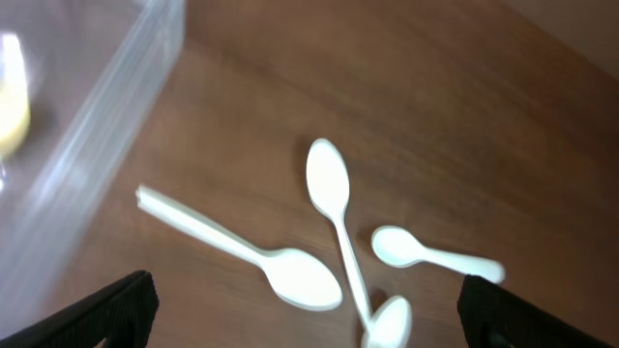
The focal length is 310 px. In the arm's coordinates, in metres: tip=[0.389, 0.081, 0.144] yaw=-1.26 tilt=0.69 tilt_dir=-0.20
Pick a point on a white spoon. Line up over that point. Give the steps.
White spoon: at (302, 279)
Where the gripper would land: (230, 248)
Error right in the image ≈ 0.056 m
Error up in the image ≈ -0.024 m
Image right, in the arm's axes = (cos(yaw), sin(yaw)) = (cos(-1.26), sin(-1.26)) = (0.306, -0.952)
Image up, in the arm's axes = (-sin(yaw), cos(yaw)) = (0.952, 0.306)
Move = error right · image right + error up · image up = 0.056 · (0.306, -0.952) + (-0.024) · (0.952, 0.306) = (-0.006, -0.061) m
Goal = tip + move = (0.389, 0.081) + (-0.006, -0.061) = (0.383, 0.020) m
Distance to move = √((-0.006)² + (-0.061)²) = 0.061 m
Lined up to begin with (within 0.02 m)? 0.061 ≥ 0.02, so no
